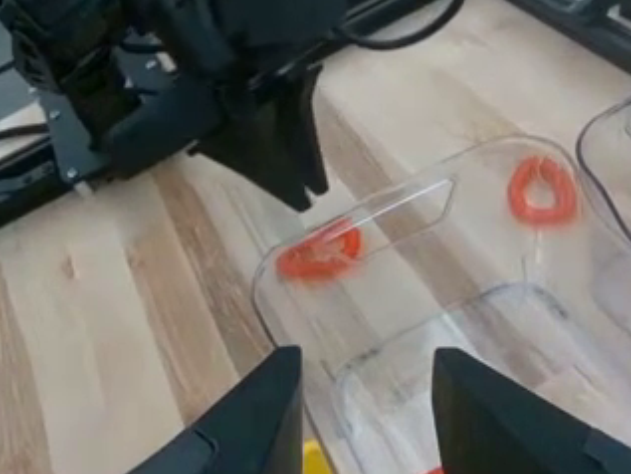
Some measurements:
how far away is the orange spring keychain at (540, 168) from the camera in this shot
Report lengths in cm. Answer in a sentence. That's 44.7 cm.
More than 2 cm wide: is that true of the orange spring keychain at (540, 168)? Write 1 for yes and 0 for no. 1
